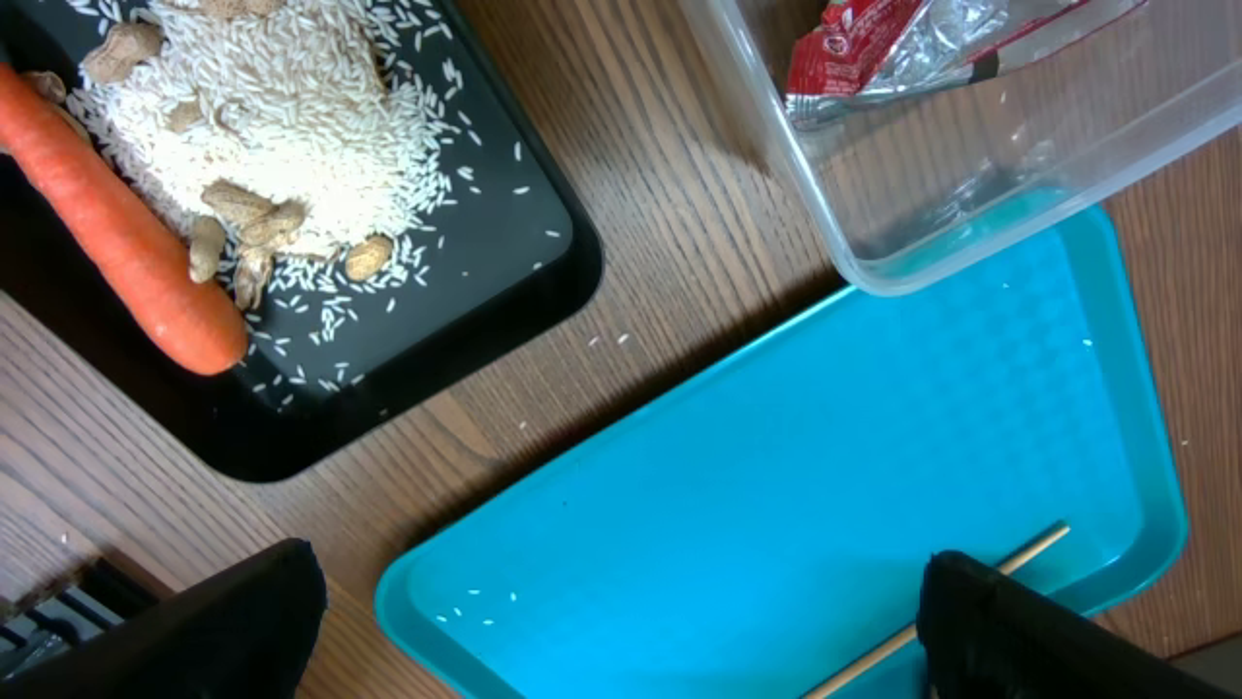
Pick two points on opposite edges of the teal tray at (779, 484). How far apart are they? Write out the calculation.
Physical span ≈ 43.3 cm
Edges: (390, 639), (1154, 392)
Span in the image = √((1154 - 390)² + (639 - 392)²) = 803 px
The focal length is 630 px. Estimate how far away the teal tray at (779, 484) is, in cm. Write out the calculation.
Depth = focal length × physical span / span in the image = 630 × 43.3 / 803 = 34.0 cm
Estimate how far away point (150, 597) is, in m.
0.33
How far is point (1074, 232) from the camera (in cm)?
29.0
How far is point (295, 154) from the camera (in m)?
0.23
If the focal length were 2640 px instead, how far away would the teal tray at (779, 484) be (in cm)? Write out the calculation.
Depth = focal length × physical span / span in the image = 2640 × 43.3 / 803 = 142.4 cm
